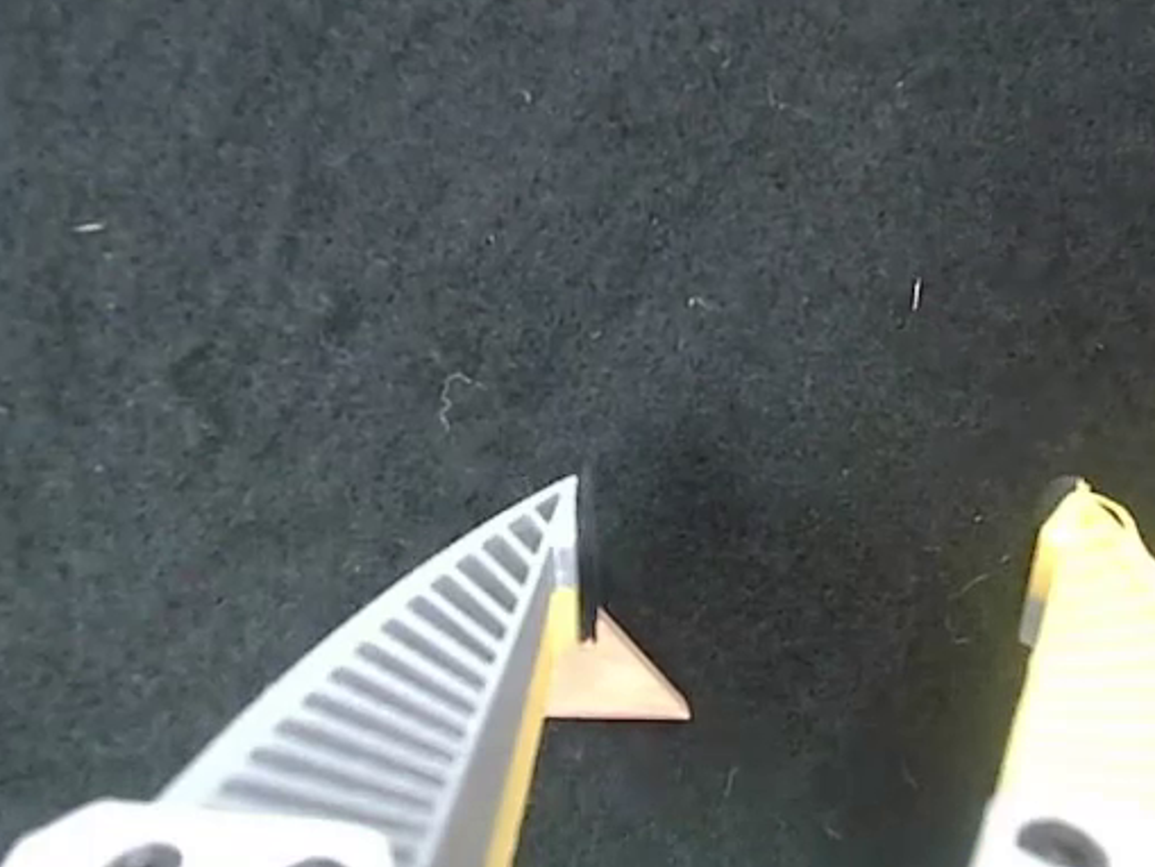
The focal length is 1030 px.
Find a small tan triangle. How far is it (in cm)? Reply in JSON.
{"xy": [613, 684], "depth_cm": 14.5}
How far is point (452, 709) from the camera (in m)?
0.091
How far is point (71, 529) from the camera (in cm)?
13.8
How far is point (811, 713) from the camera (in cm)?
15.0
